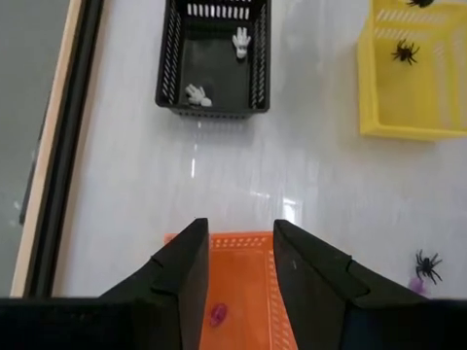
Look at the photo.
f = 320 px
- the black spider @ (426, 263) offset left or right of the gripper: Right by 0.215 m
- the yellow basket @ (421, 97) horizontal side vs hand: Right
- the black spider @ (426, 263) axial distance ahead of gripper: 0.184 m
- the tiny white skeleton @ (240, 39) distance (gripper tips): 0.319 m
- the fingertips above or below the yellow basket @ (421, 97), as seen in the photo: Below
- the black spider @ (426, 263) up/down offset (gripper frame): Down by 0.143 m
